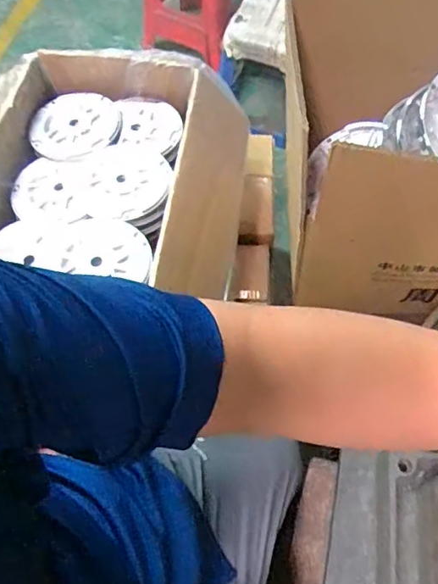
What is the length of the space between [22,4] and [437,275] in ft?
6.369

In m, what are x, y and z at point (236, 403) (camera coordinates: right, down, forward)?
(0.011, 0.069, 0.328)

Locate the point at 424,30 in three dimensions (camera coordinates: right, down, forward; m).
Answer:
(0.255, -0.323, 0.687)

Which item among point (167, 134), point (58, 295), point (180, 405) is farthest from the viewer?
point (167, 134)

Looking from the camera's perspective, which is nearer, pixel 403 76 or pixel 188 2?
pixel 403 76

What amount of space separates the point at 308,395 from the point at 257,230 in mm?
669

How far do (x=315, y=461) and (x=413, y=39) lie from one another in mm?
638

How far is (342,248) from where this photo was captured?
2.131ft

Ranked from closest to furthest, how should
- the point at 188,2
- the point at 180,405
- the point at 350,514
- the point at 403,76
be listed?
the point at 180,405
the point at 350,514
the point at 403,76
the point at 188,2

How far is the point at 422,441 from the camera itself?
312 mm

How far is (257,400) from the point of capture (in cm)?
32.6

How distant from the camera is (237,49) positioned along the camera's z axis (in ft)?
5.314

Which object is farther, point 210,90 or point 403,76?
point 210,90

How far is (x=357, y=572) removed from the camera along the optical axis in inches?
23.11

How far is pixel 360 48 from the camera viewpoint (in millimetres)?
698

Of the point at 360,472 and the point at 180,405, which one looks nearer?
the point at 180,405

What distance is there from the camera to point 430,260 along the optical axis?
637 millimetres

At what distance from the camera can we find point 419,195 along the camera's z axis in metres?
0.551

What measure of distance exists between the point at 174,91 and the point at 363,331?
0.677 meters

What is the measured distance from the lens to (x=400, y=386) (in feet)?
0.974

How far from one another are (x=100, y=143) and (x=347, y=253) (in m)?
0.413

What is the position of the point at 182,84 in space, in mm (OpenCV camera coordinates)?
(-56, -319, 863)

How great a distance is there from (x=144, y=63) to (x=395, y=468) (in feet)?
2.209
